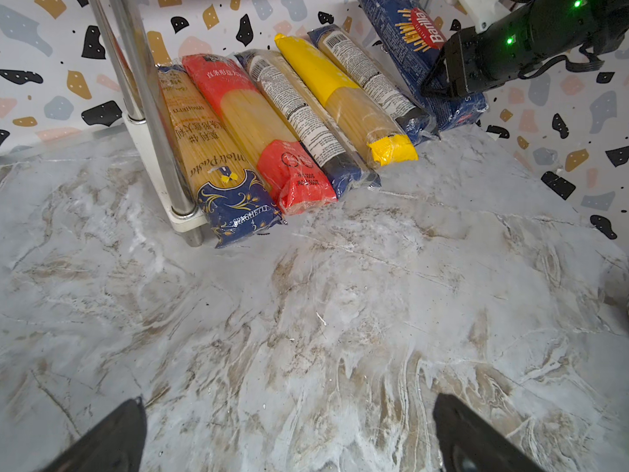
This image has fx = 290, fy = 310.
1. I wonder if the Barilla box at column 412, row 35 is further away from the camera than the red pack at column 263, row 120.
Yes.
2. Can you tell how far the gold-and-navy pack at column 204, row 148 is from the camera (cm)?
32.7 centimetres.
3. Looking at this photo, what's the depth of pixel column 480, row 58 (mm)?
367 millimetres.
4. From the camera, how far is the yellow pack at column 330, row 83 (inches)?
16.5 inches.
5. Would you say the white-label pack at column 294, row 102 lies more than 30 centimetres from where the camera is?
Yes.
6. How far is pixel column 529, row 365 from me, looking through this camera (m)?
0.373 metres.
